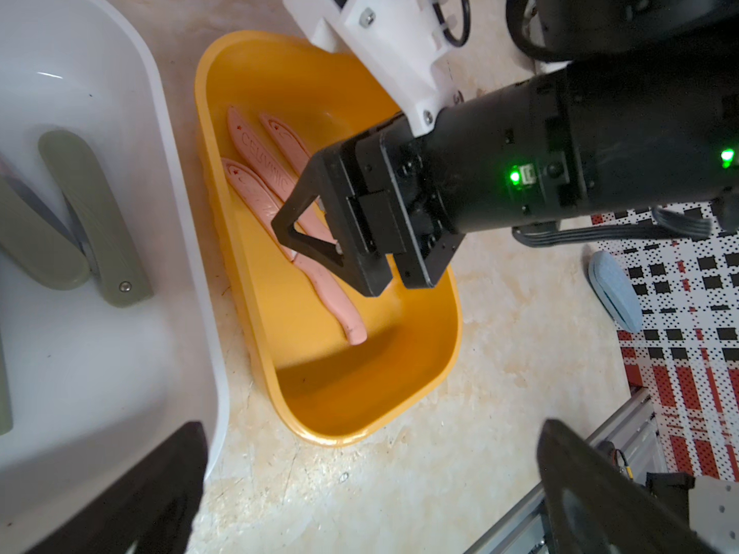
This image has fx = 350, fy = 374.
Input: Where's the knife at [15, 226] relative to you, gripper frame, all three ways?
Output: Left: 7.2 in, then up: 0.6 in, then forward: 3.9 in.
